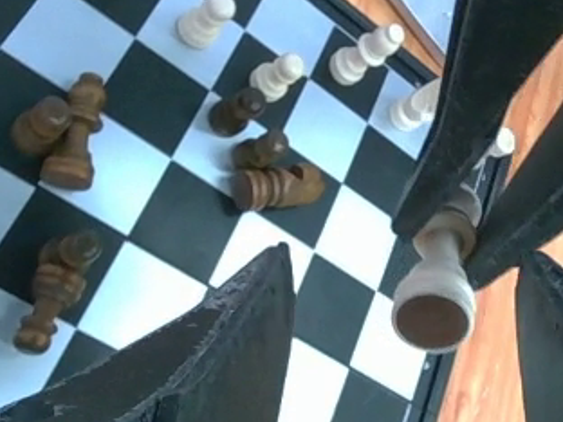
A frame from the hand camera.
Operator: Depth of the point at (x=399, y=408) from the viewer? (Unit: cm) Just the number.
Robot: 33.9
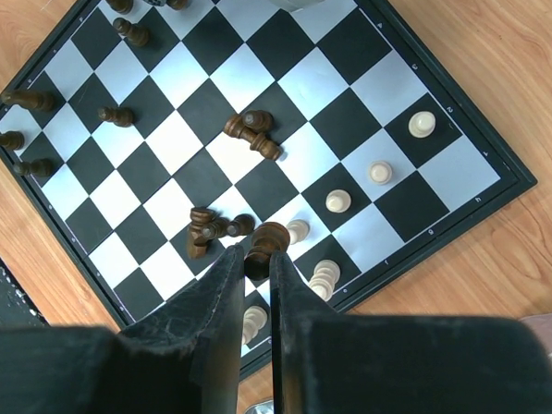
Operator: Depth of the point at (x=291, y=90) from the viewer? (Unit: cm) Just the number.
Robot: 27.6
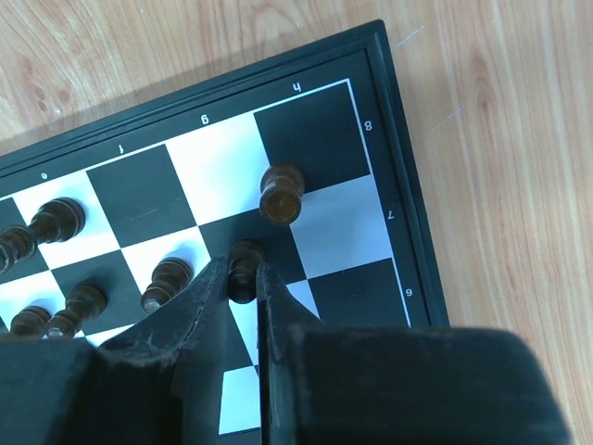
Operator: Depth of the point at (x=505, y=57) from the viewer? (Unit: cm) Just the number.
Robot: 15.9
